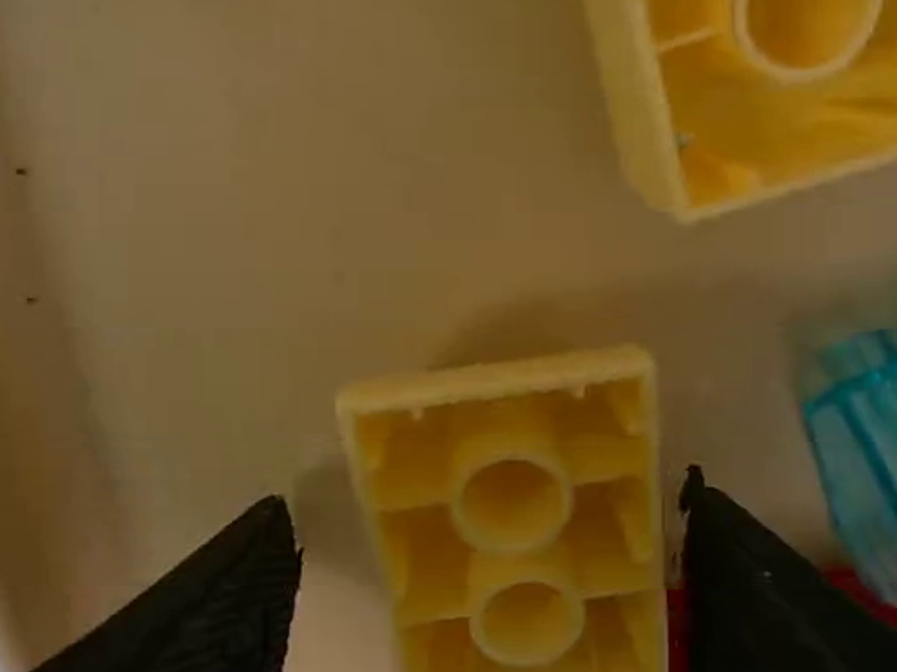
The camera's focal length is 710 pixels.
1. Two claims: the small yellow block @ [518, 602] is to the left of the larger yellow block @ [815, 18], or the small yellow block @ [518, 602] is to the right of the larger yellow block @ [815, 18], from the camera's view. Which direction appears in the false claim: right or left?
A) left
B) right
B
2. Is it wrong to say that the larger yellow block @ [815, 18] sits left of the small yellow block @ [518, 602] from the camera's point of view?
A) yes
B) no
A
